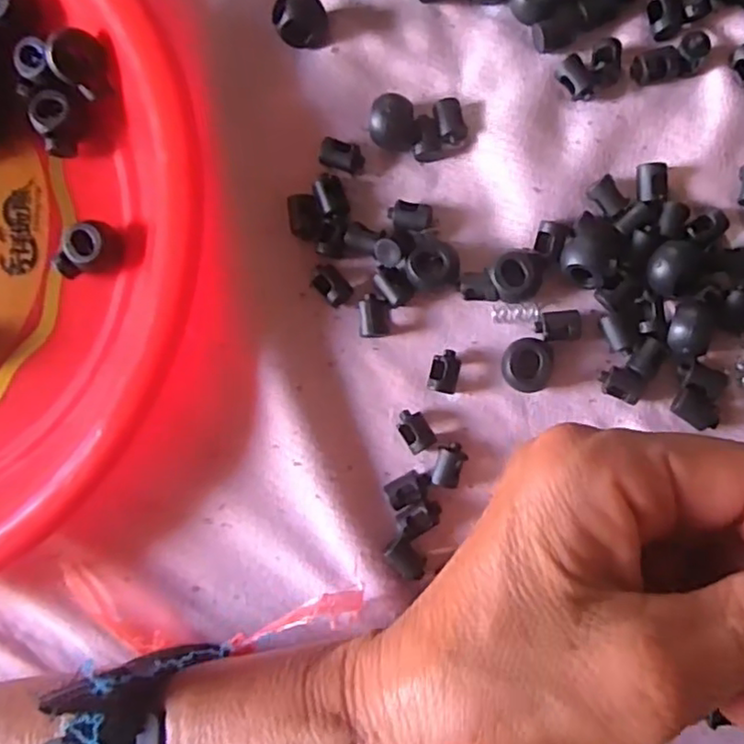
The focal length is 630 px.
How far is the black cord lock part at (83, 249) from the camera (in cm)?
22.1
